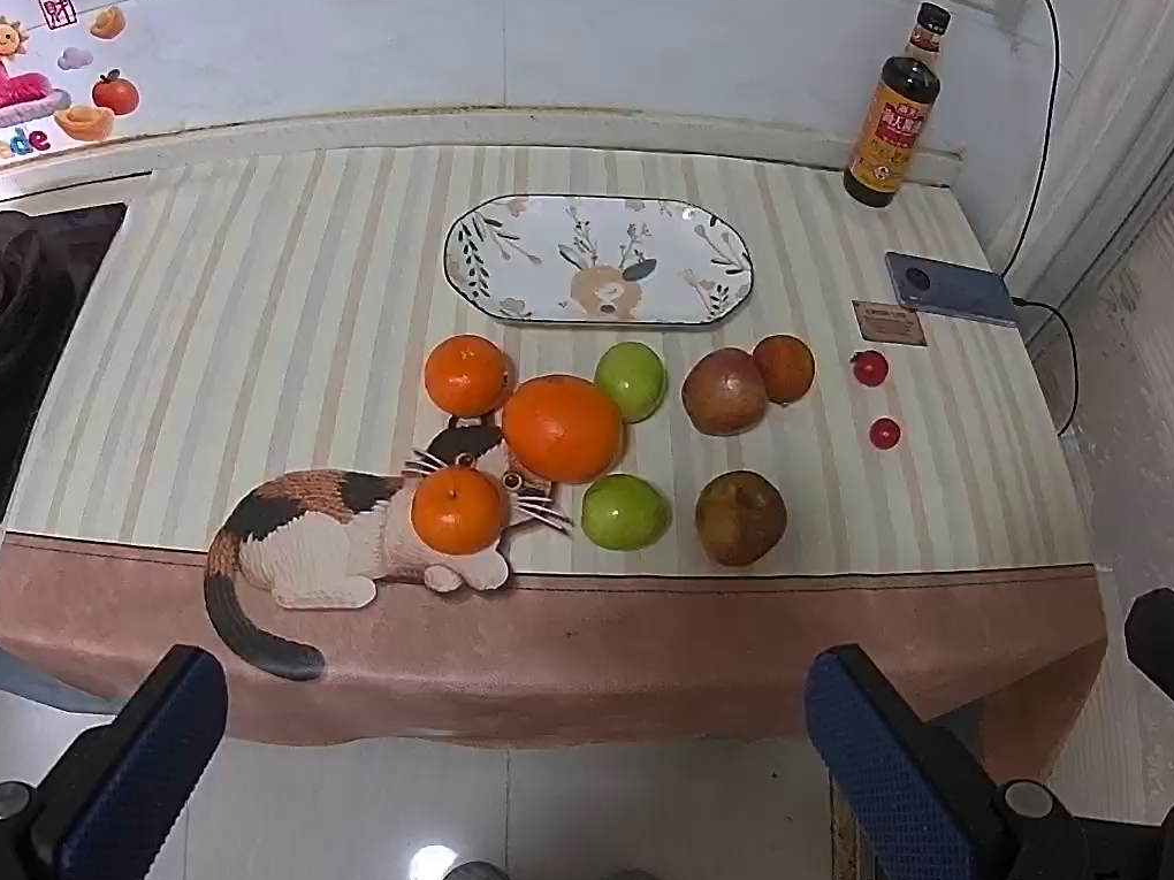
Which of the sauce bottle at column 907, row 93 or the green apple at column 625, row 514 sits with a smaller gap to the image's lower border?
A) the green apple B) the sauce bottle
A
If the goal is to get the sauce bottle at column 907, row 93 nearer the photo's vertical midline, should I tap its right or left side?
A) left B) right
B
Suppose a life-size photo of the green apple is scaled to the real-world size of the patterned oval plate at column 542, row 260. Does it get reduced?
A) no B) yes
A
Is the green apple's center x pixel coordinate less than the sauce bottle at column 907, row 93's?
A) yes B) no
A
